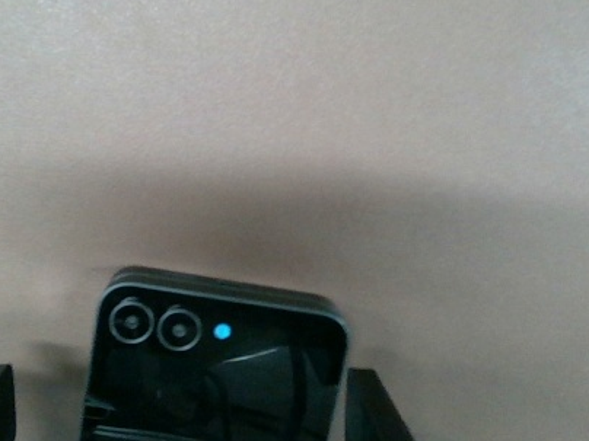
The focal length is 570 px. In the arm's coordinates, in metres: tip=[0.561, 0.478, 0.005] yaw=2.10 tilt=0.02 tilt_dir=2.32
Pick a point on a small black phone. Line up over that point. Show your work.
Small black phone: pixel (210, 406)
Going straight down, the gripper lands at: (185, 381)
Error right in the picture ~ 0.008 m
Error up in the picture ~ -0.002 m
Picture right, in the arm's axes = (cos(yaw), sin(yaw)) = (cos(2.10), sin(2.10)) = (-0.505, 0.863)
Picture up, in the arm's axes = (-sin(yaw), cos(yaw)) = (-0.863, -0.505)
Move = error right * picture right + error up * picture up = 0.008 * (-0.505, 0.863) + (-0.002) * (-0.863, -0.505) = (-0.002, 0.008) m
Target = tip + move = (0.561, 0.478) + (-0.002, 0.008) = (0.559, 0.486) m
Length of the move = sqrt((-0.002)**2 + 0.008**2) = 0.008 m
Already lined up (within 0.02 m)? 0.008 < 0.02, so yes
